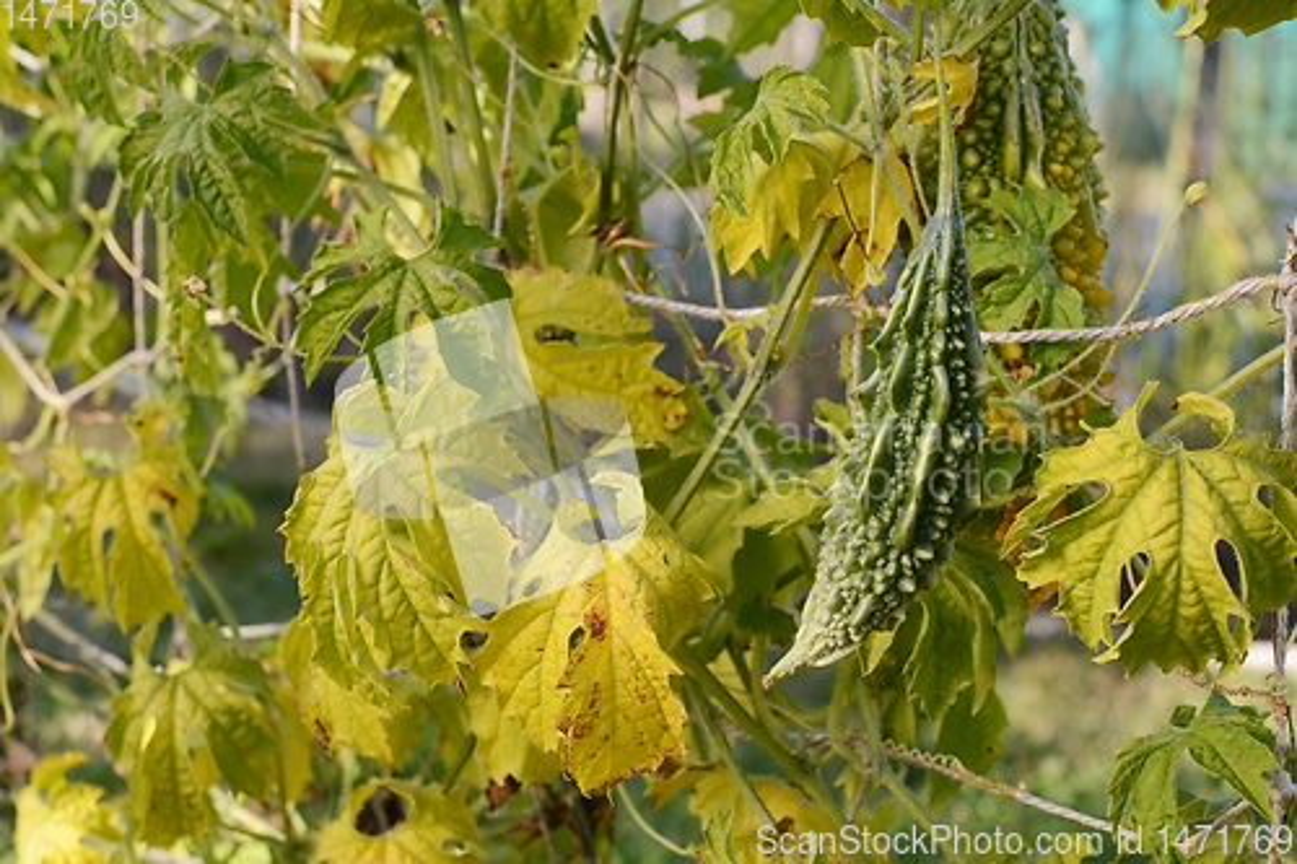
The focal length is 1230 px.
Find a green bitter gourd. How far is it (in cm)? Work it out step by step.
Pixel: (904, 447)
Edges: (841, 655), (940, 84)
Size in pixels = √((940 - 841)² + (655 - 84)²) = 580 px
True size ≈ 17.2 cm
Distance from the camera = focal length × true size / size in pixels = 1230 × 17.2 / 580 = 36.5 cm
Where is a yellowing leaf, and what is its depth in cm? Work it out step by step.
Pixel: (603, 662)
Edges: (551, 748), (670, 535)
Size in pixels = √((670 - 551)² + (748 - 535)²) = 244 px
True size ≈ 8.5 cm
Distance from the camera = focal length × true size / size in pixels = 1230 × 8.5 / 244 = 42.8 cm
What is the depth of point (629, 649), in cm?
42.7
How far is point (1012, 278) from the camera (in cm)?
45.1
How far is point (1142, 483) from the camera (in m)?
0.412
